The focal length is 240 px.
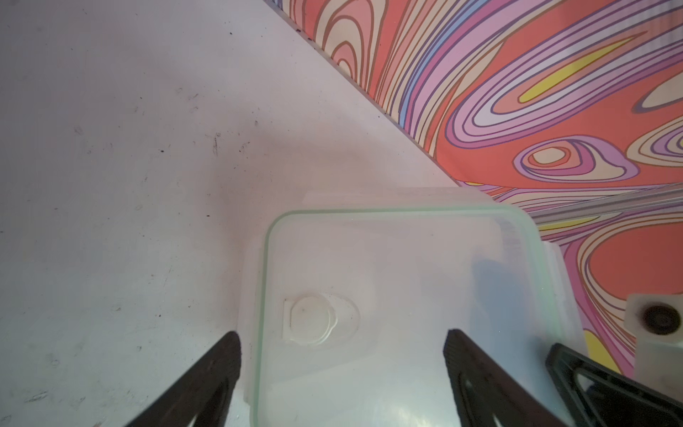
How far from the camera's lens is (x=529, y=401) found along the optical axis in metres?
0.06

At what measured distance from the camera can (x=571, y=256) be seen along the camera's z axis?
66.0 centimetres

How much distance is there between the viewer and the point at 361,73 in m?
0.42

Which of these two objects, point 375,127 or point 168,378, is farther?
point 375,127

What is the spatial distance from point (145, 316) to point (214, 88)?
0.19 meters

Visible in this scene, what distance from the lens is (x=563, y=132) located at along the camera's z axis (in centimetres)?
48.2

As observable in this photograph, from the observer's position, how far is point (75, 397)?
0.14 metres

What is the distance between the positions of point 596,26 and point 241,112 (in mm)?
481

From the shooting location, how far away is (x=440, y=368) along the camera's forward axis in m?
0.18

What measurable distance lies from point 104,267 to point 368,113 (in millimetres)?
367

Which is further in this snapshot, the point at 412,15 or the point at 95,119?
the point at 412,15

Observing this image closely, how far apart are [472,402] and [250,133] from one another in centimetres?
25.8

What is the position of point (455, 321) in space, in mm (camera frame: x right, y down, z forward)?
(87, 80, 184)

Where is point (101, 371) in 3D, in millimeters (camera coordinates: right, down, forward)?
(-148, 92, 146)

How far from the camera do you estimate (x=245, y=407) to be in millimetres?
192

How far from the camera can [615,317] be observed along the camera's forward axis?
0.56m

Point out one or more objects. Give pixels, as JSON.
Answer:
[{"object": "lid", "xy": [407, 267]}]
